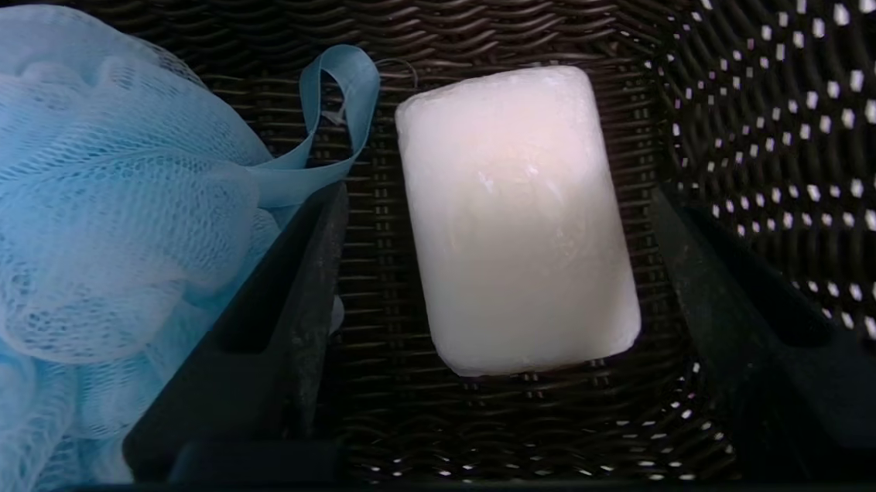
After a left-right flip of the picture, where would the white soap bar sit relative to the light-blue bath pouf: right or left?
Answer: left
Would pulling the light-blue bath pouf toward the white soap bar mean dragging it to the left in the image?
Answer: no
Which statement about distance from the camera is false: the light-blue bath pouf is nearer or the white soap bar is nearer?
Answer: the white soap bar is nearer
If the light-blue bath pouf were put where the white soap bar is and the white soap bar where the light-blue bath pouf is, would the white soap bar be moving toward the camera?
Answer: yes
